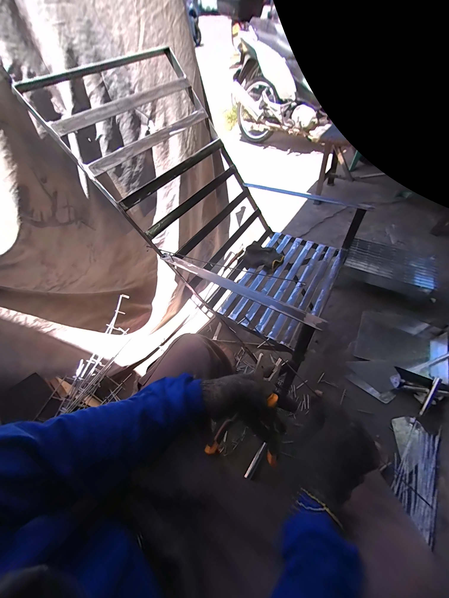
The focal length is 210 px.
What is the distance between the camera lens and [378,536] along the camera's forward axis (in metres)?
0.280

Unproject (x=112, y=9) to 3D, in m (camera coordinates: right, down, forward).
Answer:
(-0.260, -0.676, 0.490)

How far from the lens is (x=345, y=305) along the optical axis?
3.578 ft

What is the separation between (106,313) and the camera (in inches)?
34.12

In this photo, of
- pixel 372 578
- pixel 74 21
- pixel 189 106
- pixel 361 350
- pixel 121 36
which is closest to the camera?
pixel 372 578

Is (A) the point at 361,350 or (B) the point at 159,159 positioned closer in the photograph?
(B) the point at 159,159

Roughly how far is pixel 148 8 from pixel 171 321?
100.5 centimetres

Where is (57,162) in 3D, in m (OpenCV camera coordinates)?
(-0.402, -0.327, 0.505)

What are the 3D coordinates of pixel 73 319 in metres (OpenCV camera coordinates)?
(-0.565, 0.076, 0.788)

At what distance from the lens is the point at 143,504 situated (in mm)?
307

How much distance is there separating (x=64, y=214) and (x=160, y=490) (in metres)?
0.656

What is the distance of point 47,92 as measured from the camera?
0.446 m

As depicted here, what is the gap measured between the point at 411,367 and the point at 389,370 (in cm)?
22.1

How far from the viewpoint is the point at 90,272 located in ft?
2.326

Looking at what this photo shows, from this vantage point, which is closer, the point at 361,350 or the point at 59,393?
the point at 59,393

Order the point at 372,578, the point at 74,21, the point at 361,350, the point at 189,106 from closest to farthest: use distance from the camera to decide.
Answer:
the point at 372,578 < the point at 74,21 < the point at 189,106 < the point at 361,350

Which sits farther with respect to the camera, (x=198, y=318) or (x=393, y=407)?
(x=198, y=318)

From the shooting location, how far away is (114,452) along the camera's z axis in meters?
0.300

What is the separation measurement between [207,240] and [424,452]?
3.954 ft

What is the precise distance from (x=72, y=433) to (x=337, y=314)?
110.8 cm

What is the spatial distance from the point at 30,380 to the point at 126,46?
0.972 m

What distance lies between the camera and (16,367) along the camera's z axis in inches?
24.15

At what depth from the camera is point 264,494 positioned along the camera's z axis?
324 millimetres
